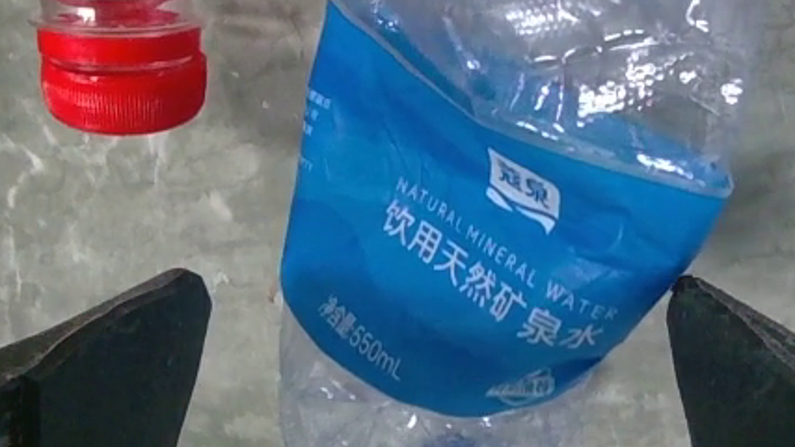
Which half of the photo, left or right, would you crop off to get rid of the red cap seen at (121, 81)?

left

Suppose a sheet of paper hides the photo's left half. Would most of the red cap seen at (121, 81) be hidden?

yes

